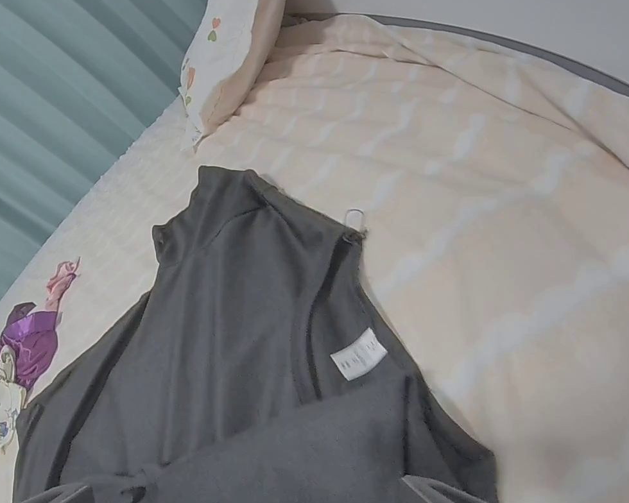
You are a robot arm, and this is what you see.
Operator: camera to the point at (332, 254) distance pls
[A] 249 mm
[B] 503 mm
Robot: [A] 249 mm
Operator: How far does the camera sit from the point at (457, 315)?
[A] 182 mm
[B] 258 mm
[C] 129 mm
[D] 366 mm
Robot: [A] 182 mm
Operator: Say the depth of the point at (118, 138).
[A] 1397 mm
[B] 957 mm
Robot: [A] 1397 mm
Operator: I'm trying to tell which is farther from the camera, the point at (210, 75) or the point at (40, 118).
[A] the point at (210, 75)
[B] the point at (40, 118)
Robot: [B] the point at (40, 118)
Operator: Tell me how far into the scene the point at (214, 138) sits, measured from the camera.
[A] 258 mm
[B] 1201 mm
[C] 557 mm
[D] 120 mm
Robot: [C] 557 mm
Operator: please estimate depth for the point at (445, 268)
[A] 841 mm
[B] 414 mm
[C] 204 mm
Robot: [C] 204 mm
Operator: Say how far the point at (118, 138) is from the point at (210, 75).
[A] 445 mm
[B] 712 mm
[C] 1138 mm
[D] 278 mm
Robot: [C] 1138 mm
